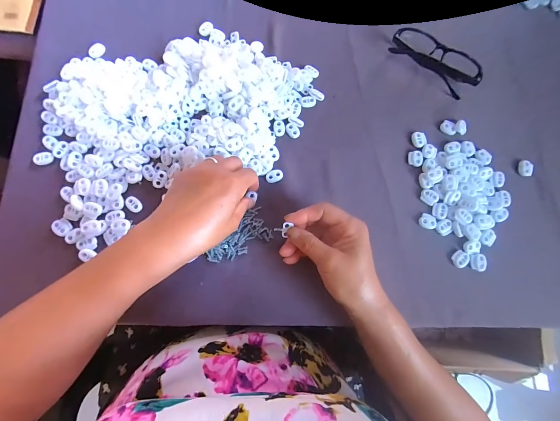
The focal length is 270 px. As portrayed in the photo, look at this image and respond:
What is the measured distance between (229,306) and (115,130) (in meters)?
0.265

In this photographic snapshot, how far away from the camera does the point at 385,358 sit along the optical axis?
11.19 inches

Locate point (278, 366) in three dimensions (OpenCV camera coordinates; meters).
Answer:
(-0.002, 0.166, 0.285)

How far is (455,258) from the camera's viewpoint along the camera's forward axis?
1.132ft

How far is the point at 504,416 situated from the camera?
1.379 m

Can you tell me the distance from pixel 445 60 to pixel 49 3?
59.2 cm

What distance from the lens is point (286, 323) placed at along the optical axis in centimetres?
32.0

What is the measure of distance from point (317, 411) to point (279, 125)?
31.4cm

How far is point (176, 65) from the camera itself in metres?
0.357

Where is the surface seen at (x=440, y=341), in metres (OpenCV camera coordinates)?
(0.517, 0.421, 0.863)

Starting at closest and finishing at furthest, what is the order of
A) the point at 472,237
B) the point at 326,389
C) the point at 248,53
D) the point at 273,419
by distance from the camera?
1. the point at 273,419
2. the point at 326,389
3. the point at 472,237
4. the point at 248,53

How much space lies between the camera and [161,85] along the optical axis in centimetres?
35.2

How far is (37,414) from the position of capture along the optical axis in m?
0.225

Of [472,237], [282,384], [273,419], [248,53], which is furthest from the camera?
[248,53]

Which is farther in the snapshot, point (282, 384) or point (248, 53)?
point (248, 53)

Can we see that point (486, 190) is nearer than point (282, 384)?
No

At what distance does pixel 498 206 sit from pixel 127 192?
0.486 meters

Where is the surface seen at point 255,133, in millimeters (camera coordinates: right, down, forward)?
(-32, -100, 351)

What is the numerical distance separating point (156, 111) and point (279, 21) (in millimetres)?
263

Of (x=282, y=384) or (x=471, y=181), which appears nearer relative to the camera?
(x=282, y=384)

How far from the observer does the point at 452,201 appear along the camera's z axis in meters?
0.353

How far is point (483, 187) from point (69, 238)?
1.747 ft

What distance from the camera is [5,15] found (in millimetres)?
398
